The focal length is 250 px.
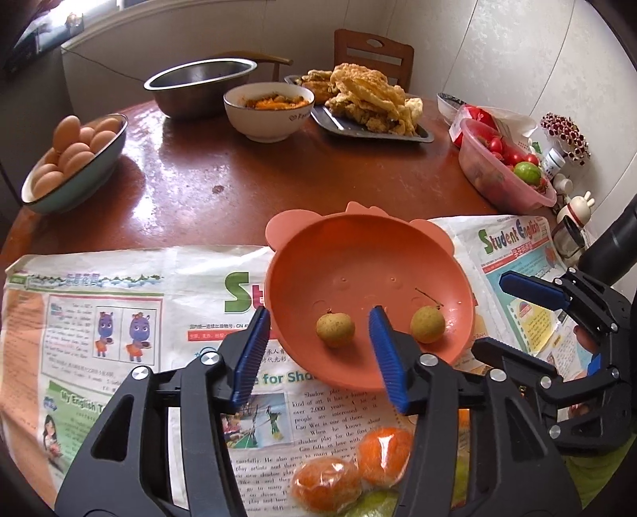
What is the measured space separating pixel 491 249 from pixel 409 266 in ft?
0.45

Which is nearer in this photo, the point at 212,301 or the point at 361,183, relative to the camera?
the point at 212,301

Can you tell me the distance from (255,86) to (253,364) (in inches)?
13.70

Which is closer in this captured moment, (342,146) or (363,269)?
(363,269)

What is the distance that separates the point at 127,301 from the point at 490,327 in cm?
31.2

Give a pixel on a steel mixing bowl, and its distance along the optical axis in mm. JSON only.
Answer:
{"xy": [199, 86], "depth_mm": 239}

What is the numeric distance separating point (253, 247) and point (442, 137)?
43.7 cm

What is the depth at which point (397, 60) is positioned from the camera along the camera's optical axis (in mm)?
862

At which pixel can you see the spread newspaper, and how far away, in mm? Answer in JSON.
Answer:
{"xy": [120, 310], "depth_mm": 138}

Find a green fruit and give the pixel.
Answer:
(374, 503)

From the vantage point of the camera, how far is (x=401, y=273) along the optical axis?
198mm

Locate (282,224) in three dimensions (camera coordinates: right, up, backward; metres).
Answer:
(-0.026, 0.022, -0.178)

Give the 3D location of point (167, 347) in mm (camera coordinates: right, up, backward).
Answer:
(-103, -63, -135)

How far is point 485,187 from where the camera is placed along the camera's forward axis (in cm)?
29.3

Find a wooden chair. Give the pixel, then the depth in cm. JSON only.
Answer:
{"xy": [372, 52], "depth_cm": 78.3}

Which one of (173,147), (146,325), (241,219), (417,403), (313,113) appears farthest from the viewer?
(313,113)

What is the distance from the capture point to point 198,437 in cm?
4.2

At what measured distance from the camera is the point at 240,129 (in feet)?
0.84

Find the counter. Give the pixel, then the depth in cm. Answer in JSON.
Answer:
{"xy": [239, 179], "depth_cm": 24.0}

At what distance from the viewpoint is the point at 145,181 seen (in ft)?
0.72

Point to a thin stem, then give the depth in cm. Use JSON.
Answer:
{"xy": [430, 297], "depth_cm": 18.7}

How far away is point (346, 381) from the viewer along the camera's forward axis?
125 mm

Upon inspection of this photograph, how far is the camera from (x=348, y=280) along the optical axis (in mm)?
187
